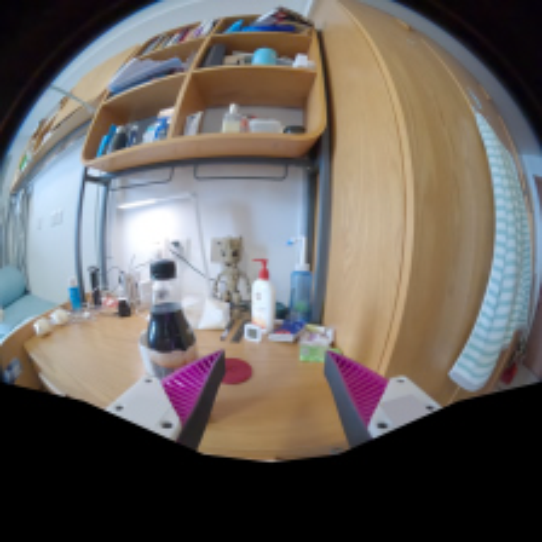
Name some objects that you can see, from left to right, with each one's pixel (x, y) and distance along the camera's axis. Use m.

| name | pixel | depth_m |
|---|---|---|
| wooden robot figurine | [231, 248] | 0.615 |
| red round coaster | [235, 371] | 0.387 |
| white pump bottle | [262, 291] | 0.550 |
| blue small bottle | [301, 279] | 0.602 |
| green tissue pack | [315, 342] | 0.497 |

